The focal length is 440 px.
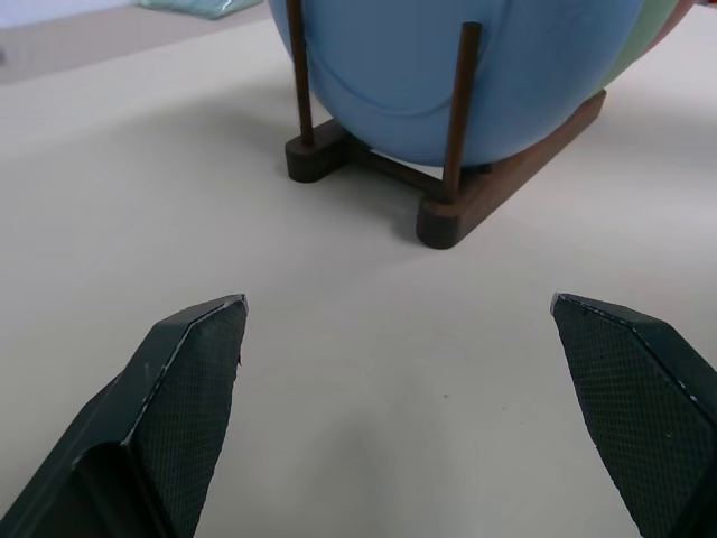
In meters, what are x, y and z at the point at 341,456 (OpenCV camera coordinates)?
(-0.005, 0.058, 0.138)

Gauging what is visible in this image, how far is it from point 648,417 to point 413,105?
16.9 cm

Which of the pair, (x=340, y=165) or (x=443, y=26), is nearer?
(x=443, y=26)

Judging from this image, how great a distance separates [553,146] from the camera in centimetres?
27.5

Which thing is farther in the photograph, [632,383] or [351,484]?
[351,484]

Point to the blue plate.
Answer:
[449,67]

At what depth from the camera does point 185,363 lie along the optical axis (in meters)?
0.071

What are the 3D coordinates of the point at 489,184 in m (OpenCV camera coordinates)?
(0.067, -0.045, 0.228)

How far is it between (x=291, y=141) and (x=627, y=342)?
0.226 m

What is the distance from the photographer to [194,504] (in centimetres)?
7.0

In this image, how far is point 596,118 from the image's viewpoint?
32.2cm

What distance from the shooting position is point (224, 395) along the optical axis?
3.40 inches

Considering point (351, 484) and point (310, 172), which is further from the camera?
point (310, 172)

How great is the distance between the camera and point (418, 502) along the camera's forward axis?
0.421 ft

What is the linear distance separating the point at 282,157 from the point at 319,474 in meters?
0.206

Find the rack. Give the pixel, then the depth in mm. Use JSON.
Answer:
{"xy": [492, 189], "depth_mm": 228}

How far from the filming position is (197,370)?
7.5cm

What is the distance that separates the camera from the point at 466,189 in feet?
0.730

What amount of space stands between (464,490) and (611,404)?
0.066m
